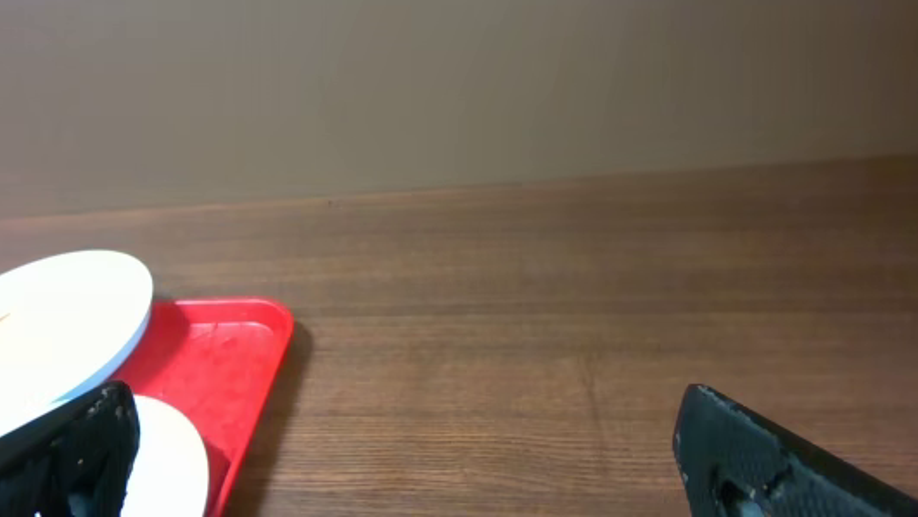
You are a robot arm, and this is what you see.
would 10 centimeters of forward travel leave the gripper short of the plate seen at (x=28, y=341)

yes

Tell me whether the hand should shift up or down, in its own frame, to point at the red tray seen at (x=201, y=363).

In the end effector's frame, pointing straight at the red tray seen at (x=201, y=363) requires the gripper to move down.

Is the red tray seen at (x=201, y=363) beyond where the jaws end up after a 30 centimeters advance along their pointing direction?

no

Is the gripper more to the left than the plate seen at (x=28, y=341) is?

no

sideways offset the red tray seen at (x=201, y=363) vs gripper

For the red tray seen at (x=201, y=363): 14.5 centimeters left.

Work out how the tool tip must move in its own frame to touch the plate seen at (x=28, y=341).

The hand-frame displacement from the fingertips to the plate seen at (x=28, y=341) is 29.2 centimeters left, 20.2 centimeters down and 27.0 centimeters forward.

